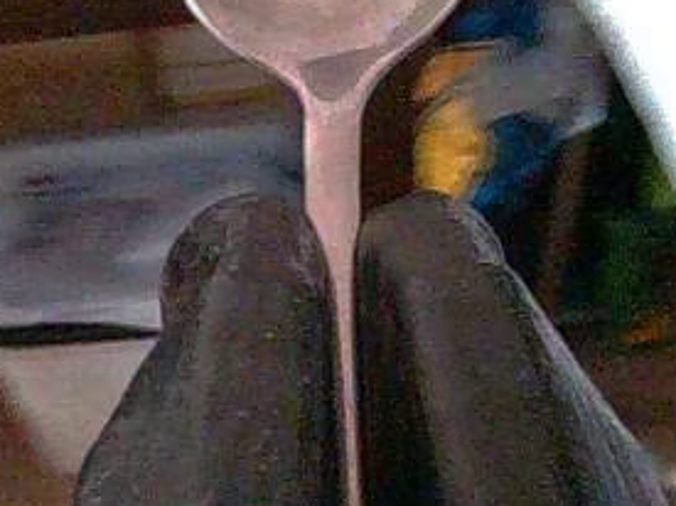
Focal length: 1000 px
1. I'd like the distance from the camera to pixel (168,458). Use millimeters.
64 mm
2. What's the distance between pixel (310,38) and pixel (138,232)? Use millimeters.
911 mm
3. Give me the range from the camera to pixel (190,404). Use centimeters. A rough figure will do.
7 cm
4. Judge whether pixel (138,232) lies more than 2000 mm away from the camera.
nope
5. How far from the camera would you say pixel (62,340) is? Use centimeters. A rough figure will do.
95 cm
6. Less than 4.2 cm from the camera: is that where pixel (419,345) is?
nope
